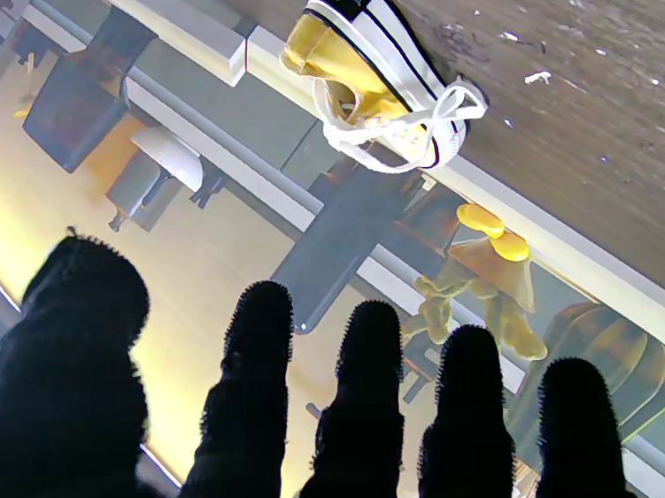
measured depth of the tied shoe at (378, 79) = 0.328 meters
the tied shoe at (378, 79) ↔ the spot at pixel (557, 94) distance = 0.115 meters
the spot at pixel (305, 149) camera range = 0.637 meters
proximity winner the spot at pixel (3, 209) vs the spot at pixel (219, 243) = The spot at pixel (219, 243)
